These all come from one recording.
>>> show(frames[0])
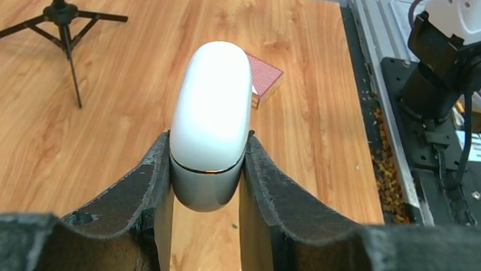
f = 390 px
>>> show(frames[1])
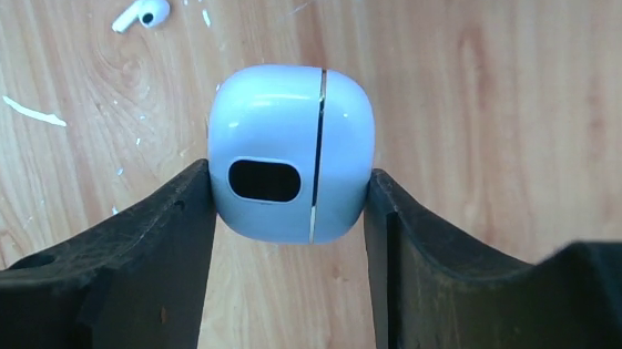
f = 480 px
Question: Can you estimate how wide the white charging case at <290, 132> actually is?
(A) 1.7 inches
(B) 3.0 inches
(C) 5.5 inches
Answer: (A)

